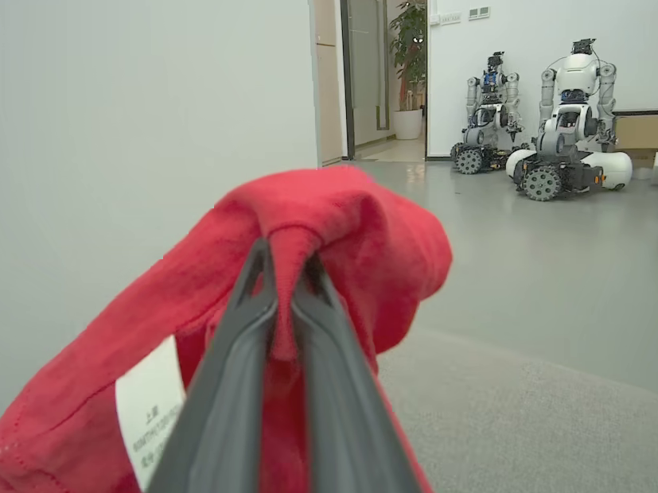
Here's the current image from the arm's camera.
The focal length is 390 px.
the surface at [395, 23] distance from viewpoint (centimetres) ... 442
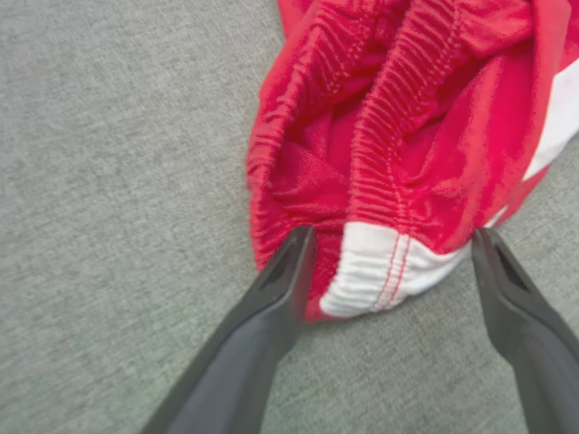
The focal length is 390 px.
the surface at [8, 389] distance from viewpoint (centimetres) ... 10
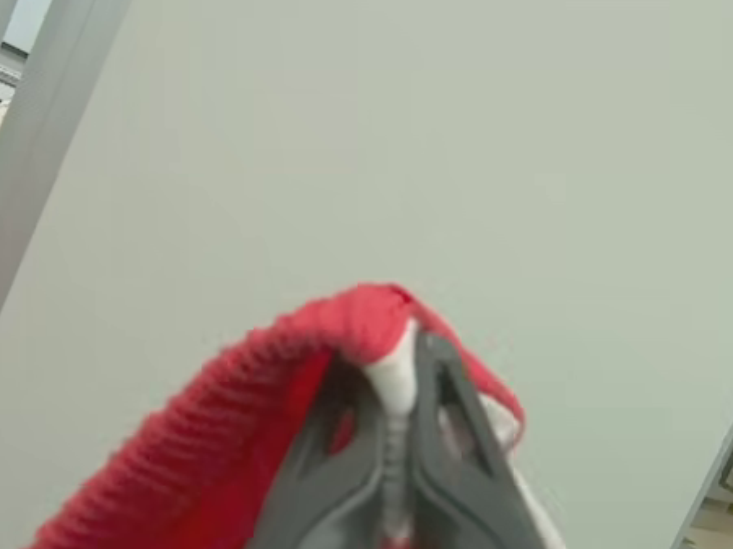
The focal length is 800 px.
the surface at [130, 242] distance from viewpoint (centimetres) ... 49
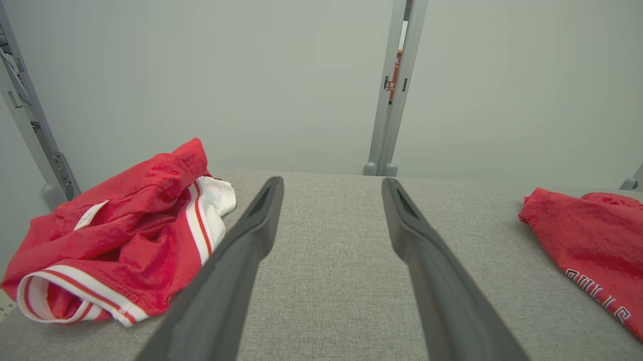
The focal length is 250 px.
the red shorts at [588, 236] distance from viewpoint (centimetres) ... 24
